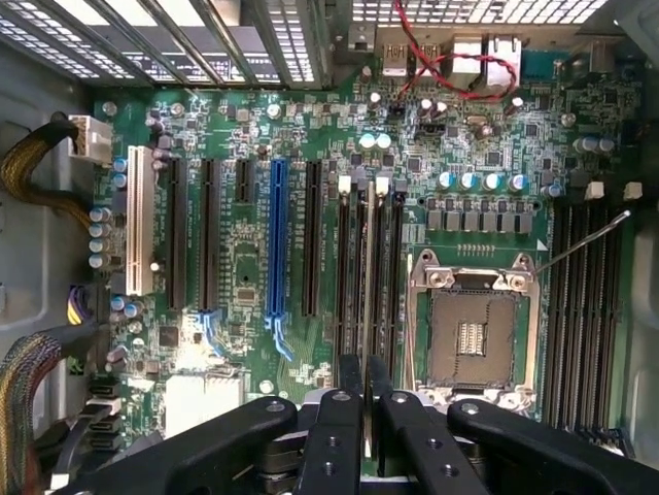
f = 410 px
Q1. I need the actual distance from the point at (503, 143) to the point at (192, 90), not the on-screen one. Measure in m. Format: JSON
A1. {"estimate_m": 0.184}

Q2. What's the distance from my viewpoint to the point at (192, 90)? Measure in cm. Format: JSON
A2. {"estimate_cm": 23.8}

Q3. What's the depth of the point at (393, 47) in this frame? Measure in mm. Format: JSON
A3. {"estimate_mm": 215}

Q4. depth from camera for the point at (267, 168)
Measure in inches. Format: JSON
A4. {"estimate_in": 9.4}

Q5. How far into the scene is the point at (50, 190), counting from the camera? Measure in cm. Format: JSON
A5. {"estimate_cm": 21.3}

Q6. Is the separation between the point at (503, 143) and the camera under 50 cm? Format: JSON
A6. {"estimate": true}

